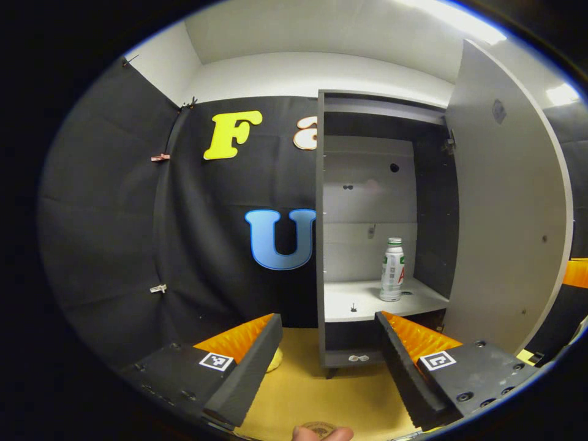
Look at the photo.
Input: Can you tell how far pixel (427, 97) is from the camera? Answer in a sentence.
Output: Pixel (427, 97) is at a depth of 85.0 cm.
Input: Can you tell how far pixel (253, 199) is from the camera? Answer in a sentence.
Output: Pixel (253, 199) is at a depth of 87.2 cm.
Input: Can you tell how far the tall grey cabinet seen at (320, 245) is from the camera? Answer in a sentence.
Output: The tall grey cabinet seen at (320, 245) is at a depth of 39.2 cm.
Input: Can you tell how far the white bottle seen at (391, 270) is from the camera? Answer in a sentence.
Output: The white bottle seen at (391, 270) is at a depth of 46.5 cm.
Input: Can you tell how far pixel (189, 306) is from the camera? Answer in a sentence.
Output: Pixel (189, 306) is at a depth of 84.8 cm.
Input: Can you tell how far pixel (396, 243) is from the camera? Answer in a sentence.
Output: Pixel (396, 243) is at a depth of 47.2 cm.
